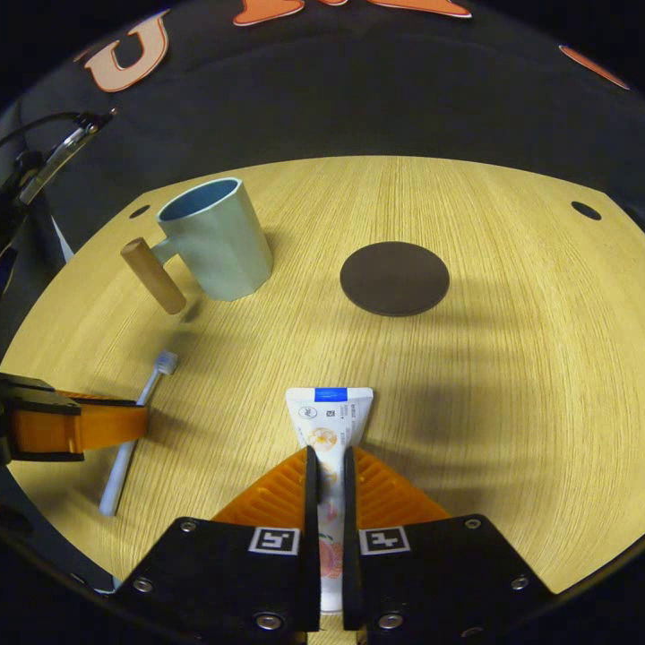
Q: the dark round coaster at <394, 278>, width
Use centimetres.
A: Around 11.1 cm.
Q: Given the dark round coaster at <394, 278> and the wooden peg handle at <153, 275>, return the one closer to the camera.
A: The wooden peg handle.
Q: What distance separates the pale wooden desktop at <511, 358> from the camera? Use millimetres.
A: Around 205 mm.
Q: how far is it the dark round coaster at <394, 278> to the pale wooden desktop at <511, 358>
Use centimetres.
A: Around 14.1 cm.
